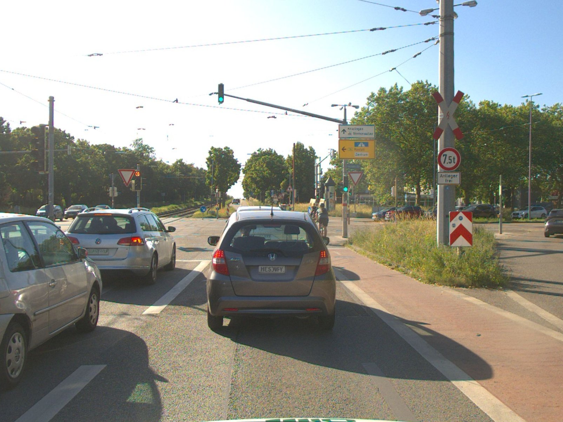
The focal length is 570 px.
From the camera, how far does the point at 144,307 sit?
890 centimetres

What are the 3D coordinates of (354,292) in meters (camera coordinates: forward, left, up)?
(10.76, -1.38, -1.47)

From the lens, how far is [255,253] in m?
8.40

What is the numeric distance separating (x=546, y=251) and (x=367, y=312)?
1572 centimetres

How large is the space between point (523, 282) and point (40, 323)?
1068cm

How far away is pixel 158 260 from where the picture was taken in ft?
39.2

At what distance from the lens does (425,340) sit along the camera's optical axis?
6.88 meters

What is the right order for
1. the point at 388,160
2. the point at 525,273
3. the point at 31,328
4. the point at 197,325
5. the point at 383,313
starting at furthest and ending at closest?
1. the point at 388,160
2. the point at 525,273
3. the point at 383,313
4. the point at 197,325
5. the point at 31,328

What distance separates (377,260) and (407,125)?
62.1m

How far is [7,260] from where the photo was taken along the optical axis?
481 centimetres

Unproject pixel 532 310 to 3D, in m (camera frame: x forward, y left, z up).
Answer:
(9.07, -4.00, -1.51)

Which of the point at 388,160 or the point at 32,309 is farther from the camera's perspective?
the point at 388,160

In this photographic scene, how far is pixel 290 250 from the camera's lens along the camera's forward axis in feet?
27.4

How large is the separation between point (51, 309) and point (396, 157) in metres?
72.0

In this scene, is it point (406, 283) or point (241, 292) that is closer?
point (241, 292)

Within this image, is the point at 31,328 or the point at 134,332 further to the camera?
the point at 134,332

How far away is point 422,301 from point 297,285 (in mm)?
3794

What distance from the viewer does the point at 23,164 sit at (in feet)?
251

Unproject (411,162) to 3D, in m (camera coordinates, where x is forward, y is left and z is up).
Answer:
(73.84, -16.89, 6.02)

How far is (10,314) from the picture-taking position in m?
4.68

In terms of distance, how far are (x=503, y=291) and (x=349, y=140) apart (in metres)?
19.3

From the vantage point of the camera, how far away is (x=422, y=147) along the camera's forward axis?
74.4 m

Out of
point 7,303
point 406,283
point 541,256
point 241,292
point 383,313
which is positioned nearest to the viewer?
point 7,303
